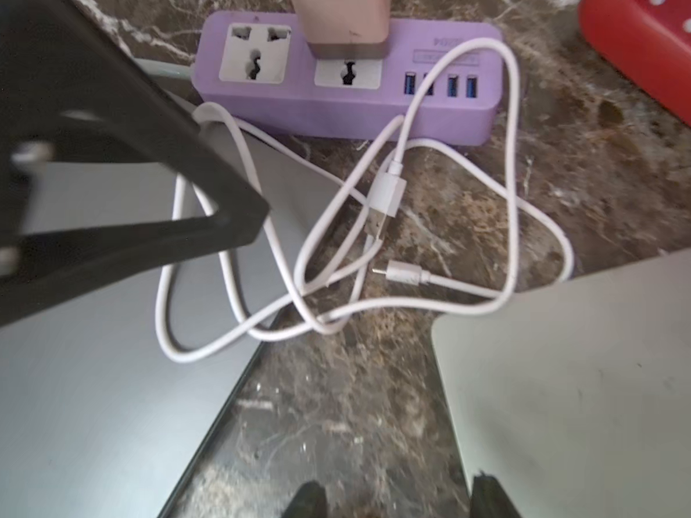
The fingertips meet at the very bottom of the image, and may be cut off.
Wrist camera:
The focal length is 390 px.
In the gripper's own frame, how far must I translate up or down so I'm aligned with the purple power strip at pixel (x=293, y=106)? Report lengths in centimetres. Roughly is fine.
up by 7
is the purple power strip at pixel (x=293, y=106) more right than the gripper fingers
no
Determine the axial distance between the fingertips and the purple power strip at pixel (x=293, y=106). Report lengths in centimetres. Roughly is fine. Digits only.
15
